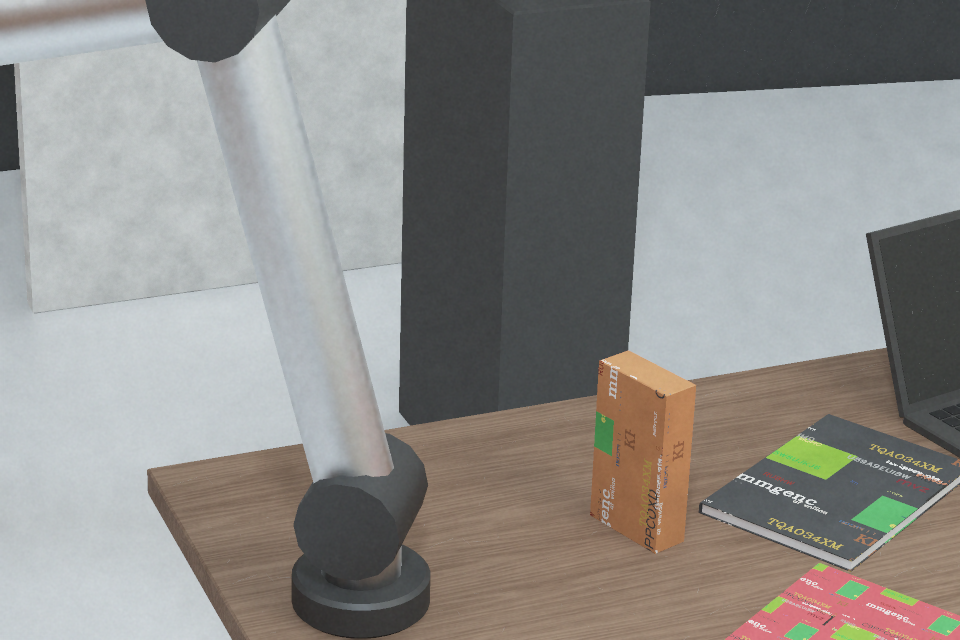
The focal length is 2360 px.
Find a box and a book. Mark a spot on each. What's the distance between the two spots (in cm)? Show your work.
Box: pixel (642, 450), depth ~ 215.4 cm
Book: pixel (836, 491), depth ~ 227.3 cm
Difference in the image plane ~ 20.1 cm
Depth difference = 227.3 - 215.4 = 11.9 cm
Straight-line distance = sqrt(difference in the image plane**2 + depth difference**2) = sqrt(20.1**2 + 11.9**2) = 23.4 cm
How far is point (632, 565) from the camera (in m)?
2.159
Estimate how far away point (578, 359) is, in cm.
380.4
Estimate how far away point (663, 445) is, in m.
2.130
